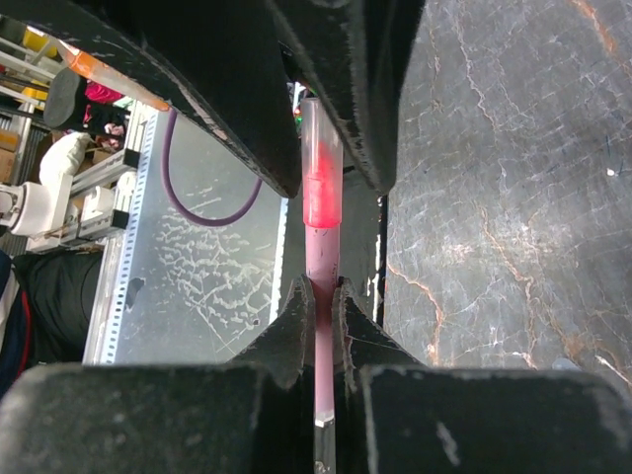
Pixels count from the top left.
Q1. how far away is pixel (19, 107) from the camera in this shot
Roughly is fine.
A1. ~2913 millimetres

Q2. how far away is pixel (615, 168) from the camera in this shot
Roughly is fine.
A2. ~247 millimetres

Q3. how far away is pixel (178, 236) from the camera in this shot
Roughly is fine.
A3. ~583 millimetres

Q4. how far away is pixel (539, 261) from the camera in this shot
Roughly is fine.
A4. ~265 millimetres

